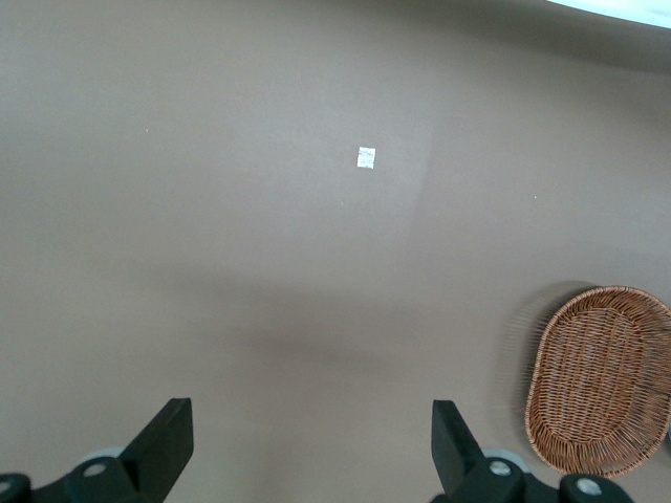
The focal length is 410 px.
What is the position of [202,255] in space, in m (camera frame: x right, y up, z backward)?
(-0.201, 0.003, -0.601)

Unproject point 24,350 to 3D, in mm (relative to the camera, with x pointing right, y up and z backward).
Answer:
(-475, -142, -612)

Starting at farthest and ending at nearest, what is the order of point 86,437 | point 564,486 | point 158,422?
point 86,437 > point 158,422 > point 564,486

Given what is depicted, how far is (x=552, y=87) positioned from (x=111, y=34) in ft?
2.06

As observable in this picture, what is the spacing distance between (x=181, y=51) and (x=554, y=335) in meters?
0.69

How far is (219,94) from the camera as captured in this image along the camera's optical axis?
572mm

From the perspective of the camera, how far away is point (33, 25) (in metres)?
0.56

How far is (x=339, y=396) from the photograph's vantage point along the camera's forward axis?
2.079 feet

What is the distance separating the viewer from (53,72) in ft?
1.85

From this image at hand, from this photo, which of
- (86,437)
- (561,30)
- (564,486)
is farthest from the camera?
(86,437)

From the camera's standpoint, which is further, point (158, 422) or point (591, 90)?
point (591, 90)

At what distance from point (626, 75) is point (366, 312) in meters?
0.51

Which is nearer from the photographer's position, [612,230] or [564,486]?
[564,486]

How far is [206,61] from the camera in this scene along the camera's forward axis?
22.29 inches

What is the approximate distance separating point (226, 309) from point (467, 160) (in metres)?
0.42

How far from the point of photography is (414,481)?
0.65 metres

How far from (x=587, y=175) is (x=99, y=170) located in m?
0.72

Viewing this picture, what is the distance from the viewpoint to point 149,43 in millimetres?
561

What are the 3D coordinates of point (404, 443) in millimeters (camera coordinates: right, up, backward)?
(104, -297, -643)

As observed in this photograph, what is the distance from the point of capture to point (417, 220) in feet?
1.98

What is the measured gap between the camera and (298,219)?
0.60 m

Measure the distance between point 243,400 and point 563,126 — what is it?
63.4 cm

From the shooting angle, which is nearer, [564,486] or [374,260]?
[564,486]
